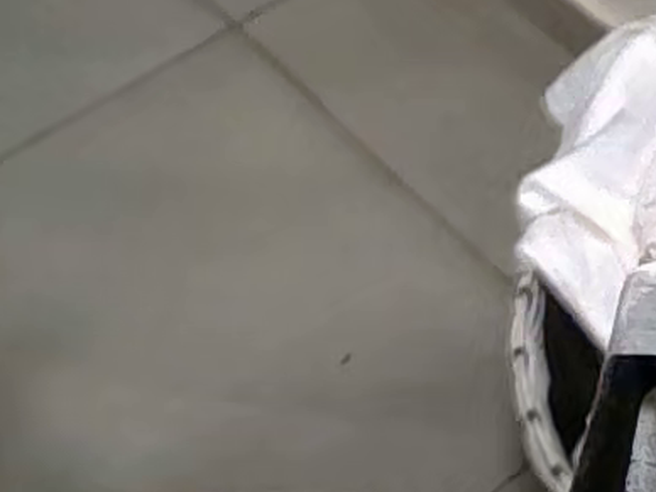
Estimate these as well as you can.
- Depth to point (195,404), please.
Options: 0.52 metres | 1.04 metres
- 1.04 metres
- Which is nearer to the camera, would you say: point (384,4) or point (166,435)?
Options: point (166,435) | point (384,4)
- point (166,435)
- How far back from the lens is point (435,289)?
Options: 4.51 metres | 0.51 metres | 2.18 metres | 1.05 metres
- 1.05 metres
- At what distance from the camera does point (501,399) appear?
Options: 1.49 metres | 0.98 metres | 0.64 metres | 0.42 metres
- 0.98 metres
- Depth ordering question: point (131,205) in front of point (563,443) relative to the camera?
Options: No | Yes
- No
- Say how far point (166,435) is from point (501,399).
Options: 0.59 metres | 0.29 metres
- 0.29 metres
